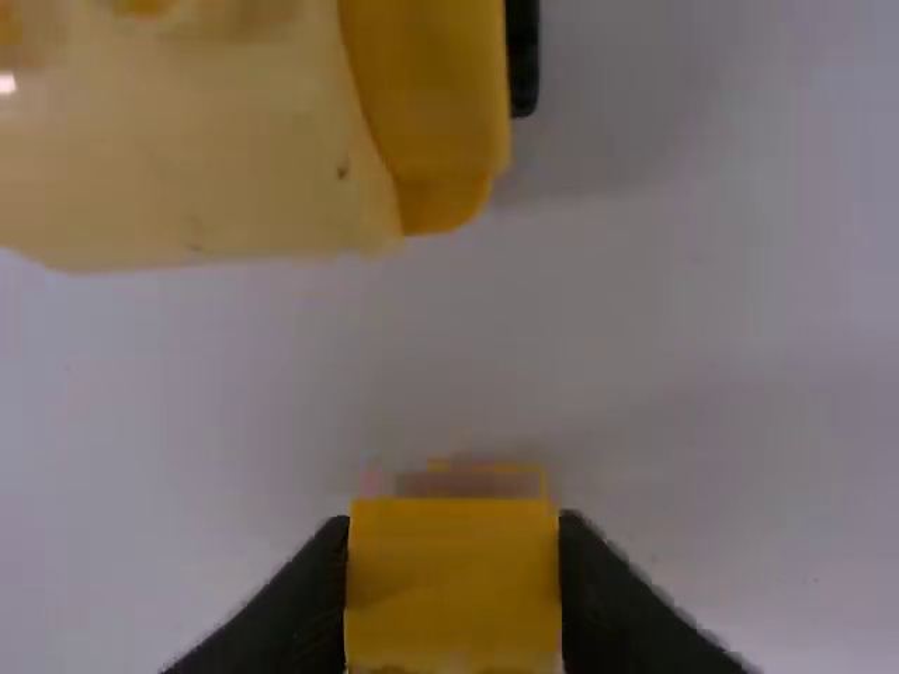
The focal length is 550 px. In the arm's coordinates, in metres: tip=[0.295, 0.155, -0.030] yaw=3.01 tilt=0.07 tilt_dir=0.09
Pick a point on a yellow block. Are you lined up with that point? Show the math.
Yellow block: pixel (453, 603)
Where the gripper would land: (455, 545)
Error right in the picture ≈ 0.001 m
Error up in the picture ≈ 0.004 m
Picture right, in the arm's axes = (cos(yaw), sin(yaw)) = (cos(3.01), sin(3.01)) = (-0.991, 0.131)
Picture up, in the arm's axes = (-sin(yaw), cos(yaw)) = (-0.131, -0.991)
Move = error right · picture right + error up · picture up = 0.001 · (-0.991, 0.131) + 0.004 · (-0.131, -0.991) = (-0.002, -0.004) m
New position = tip + move = (0.295, 0.155) + (-0.002, -0.004) = (0.293, 0.151) m
Length of the move = √((-0.002)² + (-0.004)²) = 0.004 m
Lined up (within 0.02 m)? 0.004 < 0.02, so yes
